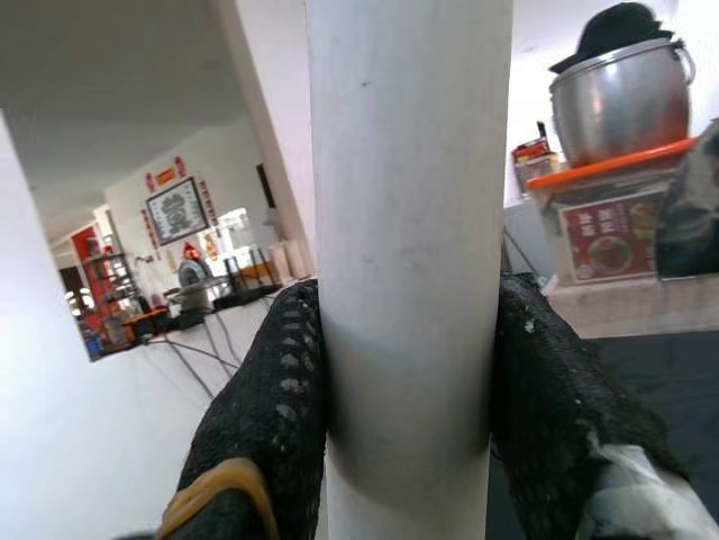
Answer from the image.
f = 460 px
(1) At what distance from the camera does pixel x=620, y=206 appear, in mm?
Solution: Approximately 960 millimetres
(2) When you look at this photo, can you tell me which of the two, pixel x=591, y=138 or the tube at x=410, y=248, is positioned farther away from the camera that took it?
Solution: Pixel x=591, y=138
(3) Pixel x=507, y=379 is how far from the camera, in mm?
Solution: Approximately 75 millimetres
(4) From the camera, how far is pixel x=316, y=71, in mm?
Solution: Approximately 73 millimetres
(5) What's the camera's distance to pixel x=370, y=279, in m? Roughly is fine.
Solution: Approximately 0.07 metres
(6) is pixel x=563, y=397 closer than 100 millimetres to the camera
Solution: Yep
